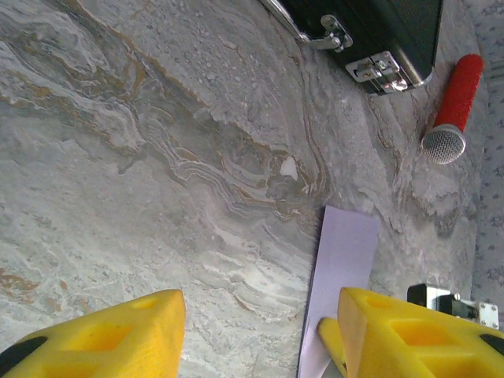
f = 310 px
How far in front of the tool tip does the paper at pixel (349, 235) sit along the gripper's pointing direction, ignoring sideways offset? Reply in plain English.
Around 0.200 meters to go.
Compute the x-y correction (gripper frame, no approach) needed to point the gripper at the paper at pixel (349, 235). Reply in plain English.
It's 0.093 meters right and 0.109 meters down in the gripper's frame.
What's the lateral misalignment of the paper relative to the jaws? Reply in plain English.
0.093 meters right or so.
